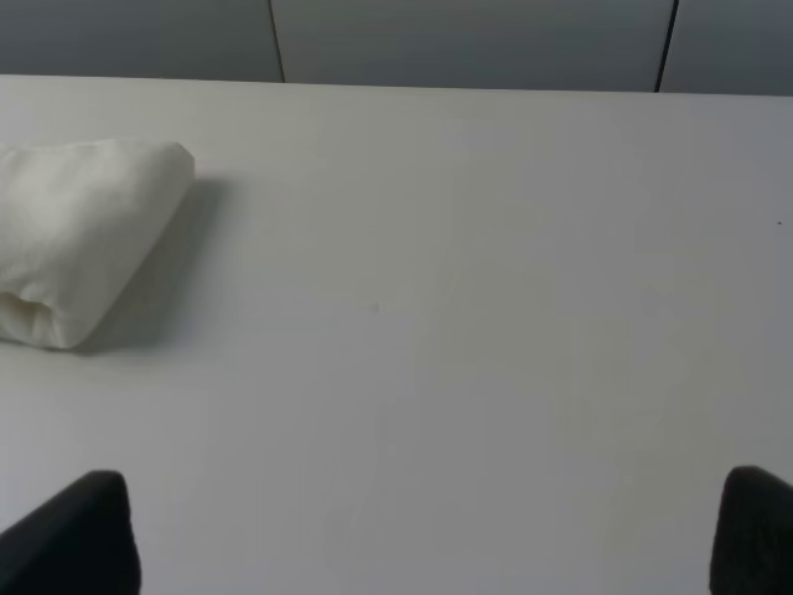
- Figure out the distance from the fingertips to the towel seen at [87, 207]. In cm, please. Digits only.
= 43.2
